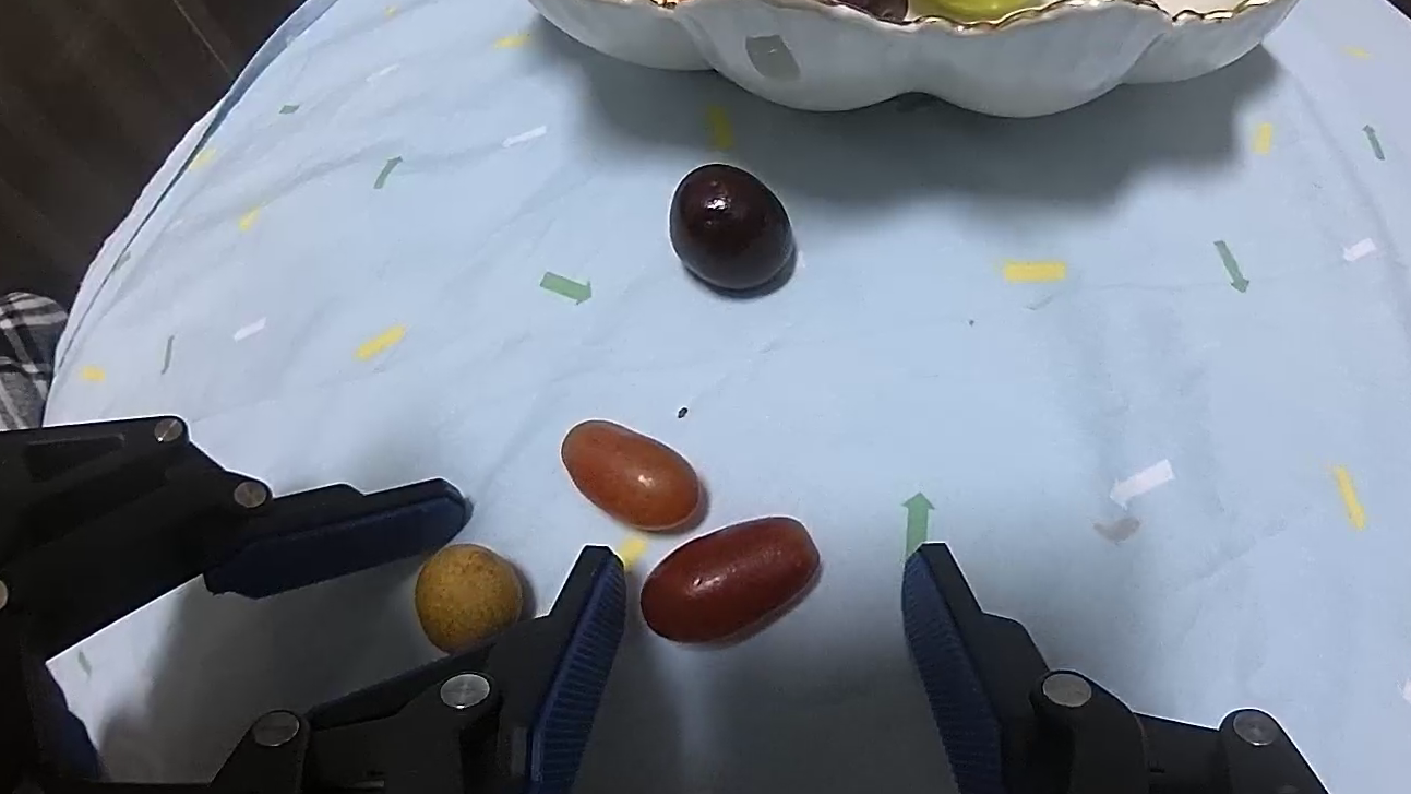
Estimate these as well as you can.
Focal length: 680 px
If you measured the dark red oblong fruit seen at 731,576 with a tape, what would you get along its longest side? That's around 3.4 centimetres.
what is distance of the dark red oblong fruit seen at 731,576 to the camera It's roughly 11.6 centimetres from the lens.
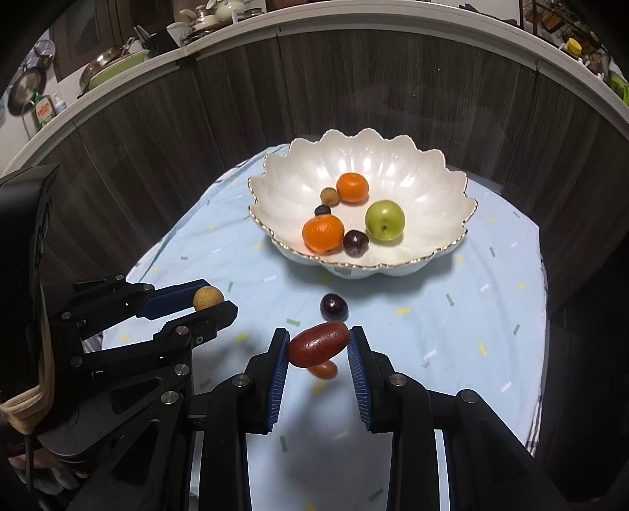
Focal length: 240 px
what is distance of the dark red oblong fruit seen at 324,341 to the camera It's roughly 11.2 centimetres from the lens.
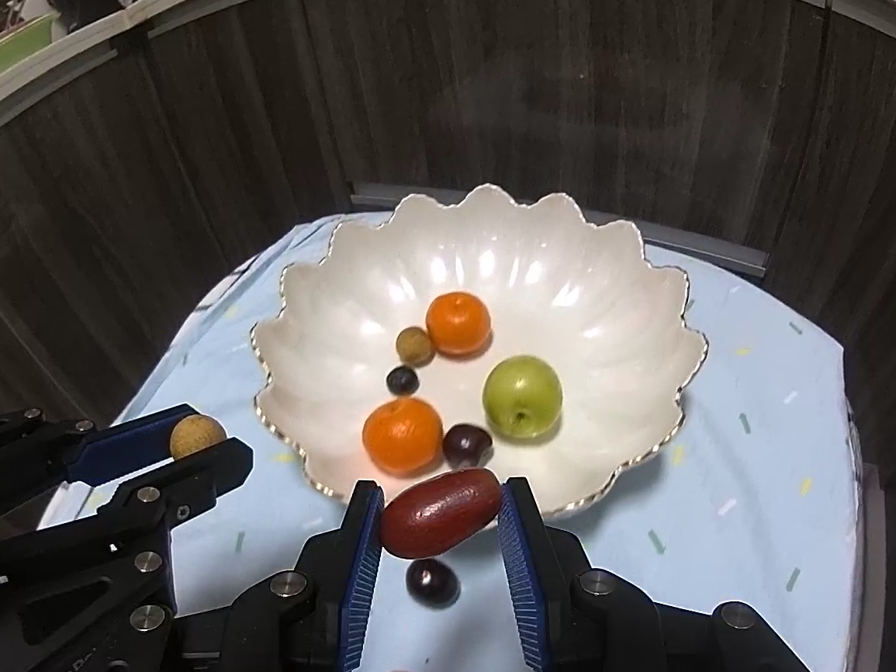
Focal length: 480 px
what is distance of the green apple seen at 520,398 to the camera It's roughly 26.9 centimetres from the lens.
